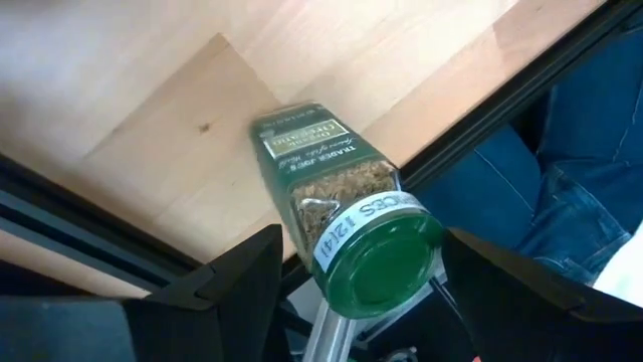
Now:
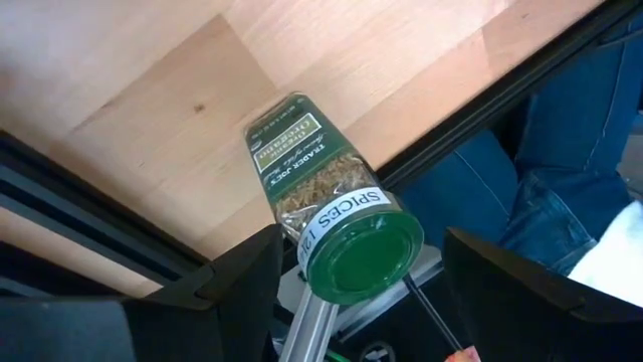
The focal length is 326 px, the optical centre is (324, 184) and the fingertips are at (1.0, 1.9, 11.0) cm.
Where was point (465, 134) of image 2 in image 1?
[482, 133]
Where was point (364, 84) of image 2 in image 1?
[373, 91]
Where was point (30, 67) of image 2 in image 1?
[38, 101]
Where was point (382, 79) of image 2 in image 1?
[391, 84]
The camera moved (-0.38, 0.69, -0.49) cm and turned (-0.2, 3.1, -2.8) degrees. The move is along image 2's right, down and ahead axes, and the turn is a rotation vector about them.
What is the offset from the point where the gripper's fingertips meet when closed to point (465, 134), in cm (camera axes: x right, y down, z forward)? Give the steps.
Match in image 1: (482, 133)
Lens distortion: small
Corrected for the turn = (482, 133) rotated by (0.2, -3.1, 2.8) degrees = (463, 140)
Parallax in y = 140 - 134 = 6 px, too small to triangulate
Estimated depth: about 24.9 cm
Right of the camera: about 10.9 cm
Down from the camera: about -3.9 cm
Offset = (right, down, depth) - fingertips = (10.9, -3.9, 24.9) - (1.0, 1.9, 11.0) = (9.9, -5.8, 13.9) cm
Between the fingers? no
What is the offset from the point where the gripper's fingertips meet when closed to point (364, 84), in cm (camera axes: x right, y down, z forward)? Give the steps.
Match in image 1: (373, 91)
Lens distortion: small
Corrected for the turn = (373, 91) rotated by (0.2, -3.1, 2.8) degrees = (360, 92)
Parallax in y = 92 - 84 = 8 px, too small to triangulate
Estimated depth: about 19.9 cm
Right of the camera = (x - centre x) * depth / focal length = (364 - 324) * 19.9 / 326 = 2.4 cm
Down from the camera = (y - centre y) * depth / focal length = (84 - 184) * 19.9 / 326 = -6.1 cm
Offset = (right, down, depth) - fingertips = (2.4, -6.1, 19.9) - (1.0, 1.9, 11.0) = (1.4, -8.0, 8.9) cm
Between the fingers? no
